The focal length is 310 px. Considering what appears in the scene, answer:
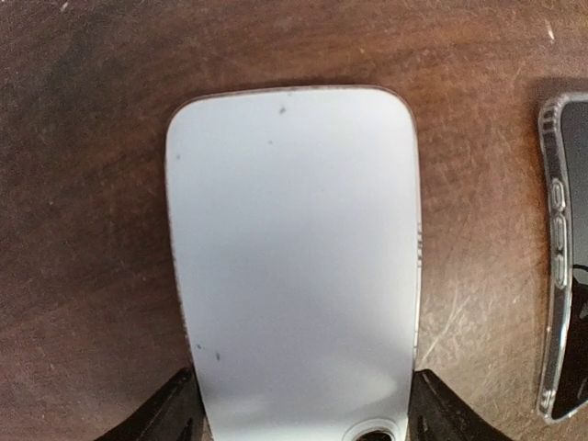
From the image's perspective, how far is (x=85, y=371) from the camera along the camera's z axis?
3.67 inches

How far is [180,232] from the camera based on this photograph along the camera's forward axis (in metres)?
0.079

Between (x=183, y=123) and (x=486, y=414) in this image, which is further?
(x=486, y=414)

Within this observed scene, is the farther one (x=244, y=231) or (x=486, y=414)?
(x=486, y=414)

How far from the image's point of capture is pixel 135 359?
0.305 ft

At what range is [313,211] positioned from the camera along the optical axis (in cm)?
7.9

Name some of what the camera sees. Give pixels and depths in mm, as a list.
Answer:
- white phone [294,249]: 80 mm

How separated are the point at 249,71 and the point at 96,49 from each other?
58mm

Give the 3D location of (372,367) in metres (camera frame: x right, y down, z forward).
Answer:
(0.021, 0.042, 0.086)

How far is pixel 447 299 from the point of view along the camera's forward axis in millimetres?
94

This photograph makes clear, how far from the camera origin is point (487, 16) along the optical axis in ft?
0.268

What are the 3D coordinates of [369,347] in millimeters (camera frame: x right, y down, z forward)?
(20, 34, 85)

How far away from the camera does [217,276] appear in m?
0.081

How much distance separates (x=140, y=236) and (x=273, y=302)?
0.153ft

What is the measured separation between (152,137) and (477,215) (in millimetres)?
106

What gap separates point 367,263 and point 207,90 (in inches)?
2.68

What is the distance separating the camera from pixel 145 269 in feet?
0.292

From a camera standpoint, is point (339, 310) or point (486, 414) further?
point (486, 414)
